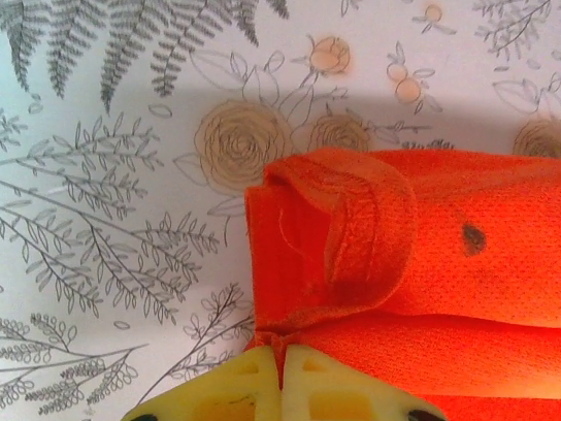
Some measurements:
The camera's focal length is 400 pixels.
depth of the spot at pixel column 400, row 406 - 6 centimeters
dist the spot at pixel column 94, row 232 to the spot at pixel column 257, row 234 - 6 centimeters
viewer distance to the spot at pixel column 94, row 232 - 15 centimeters
